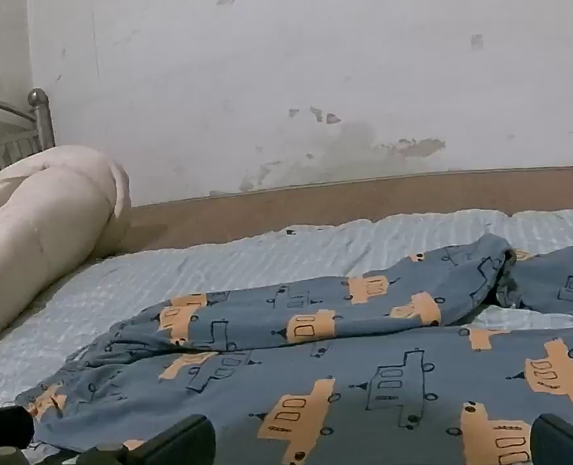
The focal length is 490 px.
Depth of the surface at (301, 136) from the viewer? 160.3cm from the camera.
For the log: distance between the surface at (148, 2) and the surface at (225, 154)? My estimate is 67.2cm.
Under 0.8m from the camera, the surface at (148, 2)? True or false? False.
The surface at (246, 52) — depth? 157.6cm or so.
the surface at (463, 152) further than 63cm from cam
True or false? True.
